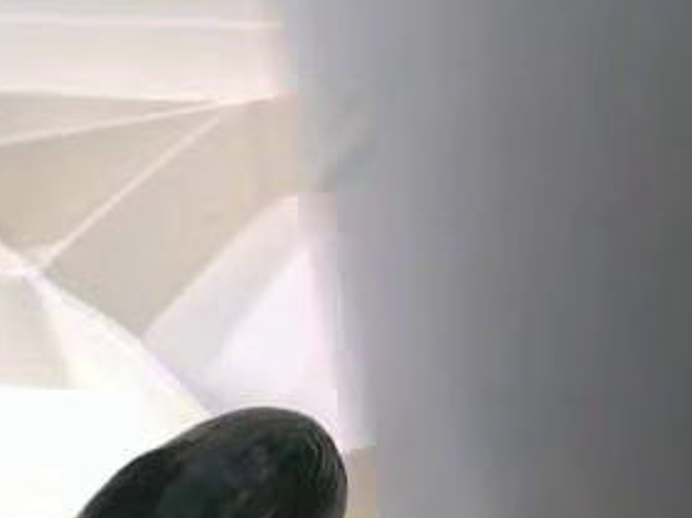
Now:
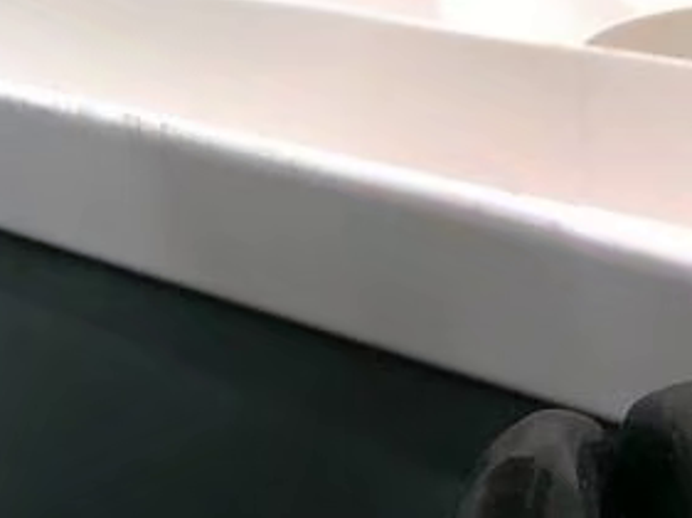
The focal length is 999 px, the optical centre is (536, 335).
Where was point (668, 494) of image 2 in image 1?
on the gripper
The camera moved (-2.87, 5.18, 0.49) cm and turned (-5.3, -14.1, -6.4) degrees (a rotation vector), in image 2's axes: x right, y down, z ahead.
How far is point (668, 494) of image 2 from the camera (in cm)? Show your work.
Match in image 1: it moves with the camera, so can't triangulate
Estimated depth ≈ 7.9 cm
